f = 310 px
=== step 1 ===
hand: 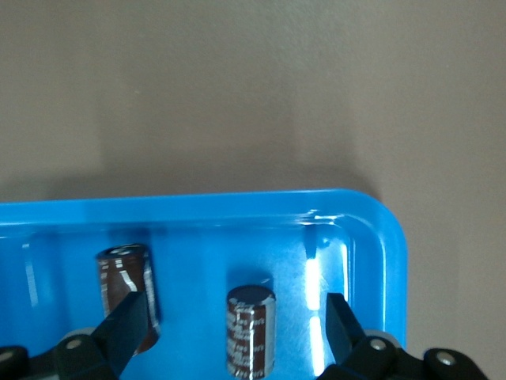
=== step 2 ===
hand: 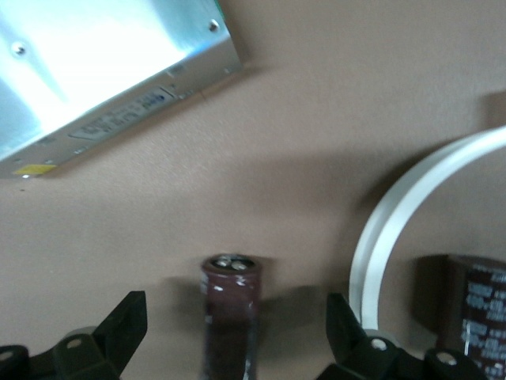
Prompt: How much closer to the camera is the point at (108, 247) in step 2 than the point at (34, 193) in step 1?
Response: 37 mm

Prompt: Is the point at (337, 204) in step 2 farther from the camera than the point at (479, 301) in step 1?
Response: no

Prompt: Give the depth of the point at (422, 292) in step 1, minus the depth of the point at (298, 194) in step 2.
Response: 34 mm

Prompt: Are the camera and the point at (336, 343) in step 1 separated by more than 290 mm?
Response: no

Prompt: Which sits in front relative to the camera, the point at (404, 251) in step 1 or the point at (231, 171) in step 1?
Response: the point at (404, 251) in step 1

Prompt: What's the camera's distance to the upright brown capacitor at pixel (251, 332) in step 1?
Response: 172 mm

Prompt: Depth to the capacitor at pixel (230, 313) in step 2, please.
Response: 139 mm

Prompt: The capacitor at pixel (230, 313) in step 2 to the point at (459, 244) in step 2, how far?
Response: 119 mm

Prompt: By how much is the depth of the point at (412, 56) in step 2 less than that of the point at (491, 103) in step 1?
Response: 25 mm

